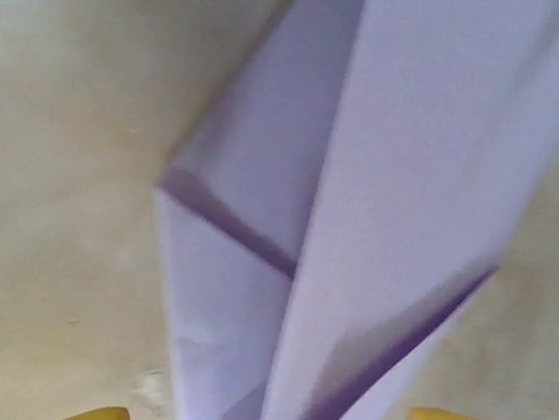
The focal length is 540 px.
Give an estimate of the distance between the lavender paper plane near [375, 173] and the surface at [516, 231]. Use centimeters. ~6.6 cm.
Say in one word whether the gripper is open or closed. Open
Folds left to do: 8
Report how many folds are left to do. There are 8 folds left to do.
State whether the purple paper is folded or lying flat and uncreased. folded
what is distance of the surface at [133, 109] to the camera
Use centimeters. ~8.3 cm.
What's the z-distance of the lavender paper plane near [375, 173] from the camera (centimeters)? ~11.6 cm.
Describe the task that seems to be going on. The gripper seems to be picking up or handling a piece of folded purple paper.
